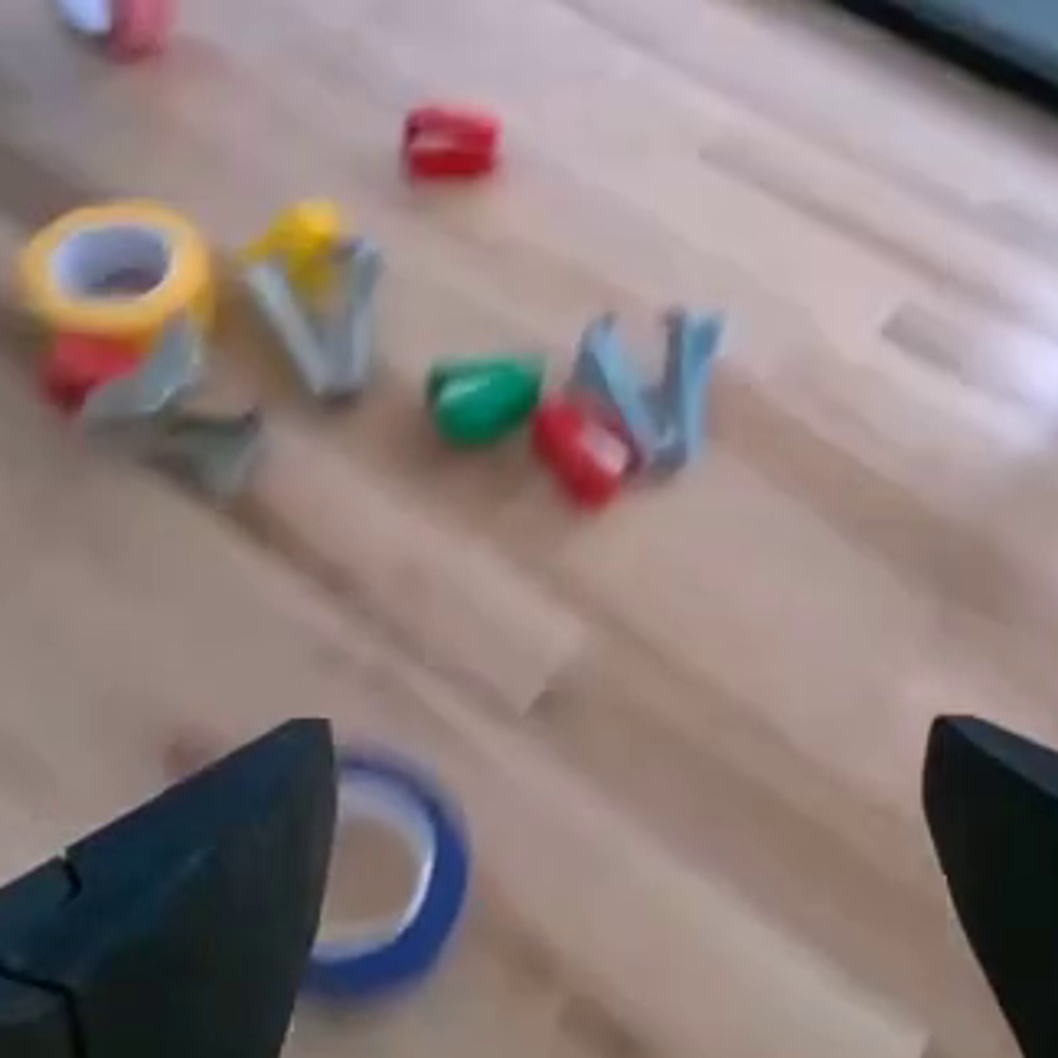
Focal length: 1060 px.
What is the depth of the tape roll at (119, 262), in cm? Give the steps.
Physical size ≈ 6.1 cm
Edges: (24, 274), (210, 274)
Apparent size = 210 − 24 = 186 px
Depth = focal length × physical size / apparent size = 1060 × 6.1 / 186 = 34.8 cm
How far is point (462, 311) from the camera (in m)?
0.404
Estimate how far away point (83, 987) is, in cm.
5.9
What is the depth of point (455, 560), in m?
0.349
